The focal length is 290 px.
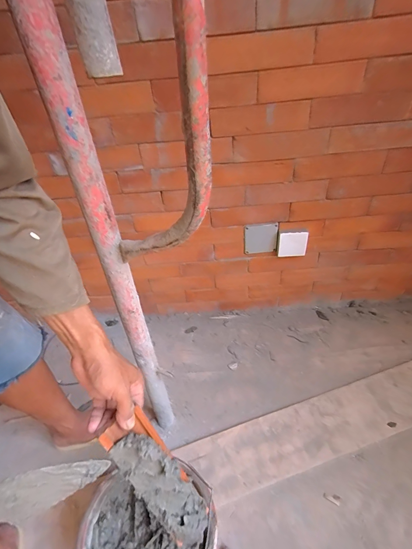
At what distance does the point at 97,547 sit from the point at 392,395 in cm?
78.8

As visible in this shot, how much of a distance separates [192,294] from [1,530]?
75.0cm

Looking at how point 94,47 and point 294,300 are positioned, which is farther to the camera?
point 294,300

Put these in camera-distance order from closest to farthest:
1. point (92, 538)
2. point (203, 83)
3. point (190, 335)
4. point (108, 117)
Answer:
1. point (203, 83)
2. point (92, 538)
3. point (108, 117)
4. point (190, 335)

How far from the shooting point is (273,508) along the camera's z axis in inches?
24.74

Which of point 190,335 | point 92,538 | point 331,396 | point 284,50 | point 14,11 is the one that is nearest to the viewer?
point 14,11

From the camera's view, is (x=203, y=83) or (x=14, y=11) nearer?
(x=203, y=83)

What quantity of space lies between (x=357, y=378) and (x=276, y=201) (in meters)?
0.58

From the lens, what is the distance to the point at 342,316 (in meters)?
1.02

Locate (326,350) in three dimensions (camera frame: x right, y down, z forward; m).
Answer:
(0.396, 0.250, 0.930)

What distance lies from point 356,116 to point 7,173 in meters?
0.73

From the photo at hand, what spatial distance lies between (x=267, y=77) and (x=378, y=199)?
0.45 m

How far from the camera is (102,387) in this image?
0.35 m

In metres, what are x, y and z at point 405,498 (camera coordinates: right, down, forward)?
(0.448, 0.504, 0.618)

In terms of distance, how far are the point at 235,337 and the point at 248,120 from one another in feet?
2.19

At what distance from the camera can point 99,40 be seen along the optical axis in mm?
316

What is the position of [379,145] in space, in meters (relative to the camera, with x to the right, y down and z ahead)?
(0.430, -0.318, 0.710)

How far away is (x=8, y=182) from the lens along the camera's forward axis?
11.98 inches

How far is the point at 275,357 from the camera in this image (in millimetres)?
924

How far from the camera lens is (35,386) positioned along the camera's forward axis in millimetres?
640

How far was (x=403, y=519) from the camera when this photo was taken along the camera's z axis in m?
0.59

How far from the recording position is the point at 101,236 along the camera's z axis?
0.43 meters

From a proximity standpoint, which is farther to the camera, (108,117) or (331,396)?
(331,396)
